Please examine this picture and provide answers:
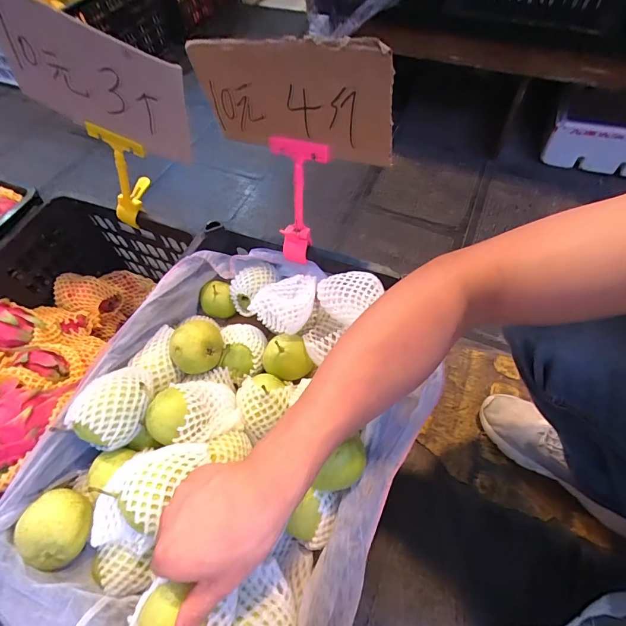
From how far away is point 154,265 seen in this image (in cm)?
75.3

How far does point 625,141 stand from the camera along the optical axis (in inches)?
35.89

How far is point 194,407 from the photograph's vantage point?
405mm

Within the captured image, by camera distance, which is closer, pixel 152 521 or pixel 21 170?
pixel 152 521

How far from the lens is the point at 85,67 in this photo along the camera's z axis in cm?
43.4

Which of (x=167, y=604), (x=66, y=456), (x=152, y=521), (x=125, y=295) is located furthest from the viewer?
(x=125, y=295)

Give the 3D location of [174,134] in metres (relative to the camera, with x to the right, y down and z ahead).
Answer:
(-0.185, -0.240, 0.478)

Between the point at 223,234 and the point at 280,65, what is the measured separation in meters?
0.256

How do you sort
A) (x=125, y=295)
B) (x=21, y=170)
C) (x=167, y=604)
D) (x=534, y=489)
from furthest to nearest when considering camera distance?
(x=21, y=170), (x=125, y=295), (x=534, y=489), (x=167, y=604)

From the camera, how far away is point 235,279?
54.0 centimetres

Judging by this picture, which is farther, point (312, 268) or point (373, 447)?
point (312, 268)

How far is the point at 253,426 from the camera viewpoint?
43.8 centimetres

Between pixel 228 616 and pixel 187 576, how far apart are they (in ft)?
0.245

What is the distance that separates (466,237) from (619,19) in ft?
1.520

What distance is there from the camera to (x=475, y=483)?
0.610 meters

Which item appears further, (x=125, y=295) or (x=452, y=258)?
(x=125, y=295)

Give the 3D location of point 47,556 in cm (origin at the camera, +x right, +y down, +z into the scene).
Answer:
(-26.2, 24.0, 35.1)

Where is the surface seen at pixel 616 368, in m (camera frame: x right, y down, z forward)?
(0.258, 0.047, 0.302)

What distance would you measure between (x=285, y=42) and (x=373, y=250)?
63.2 cm

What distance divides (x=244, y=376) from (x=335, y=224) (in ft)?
1.979

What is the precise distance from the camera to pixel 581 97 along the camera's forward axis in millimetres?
863

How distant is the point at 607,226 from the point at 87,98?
596 mm

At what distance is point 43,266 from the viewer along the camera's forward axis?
27.16 inches
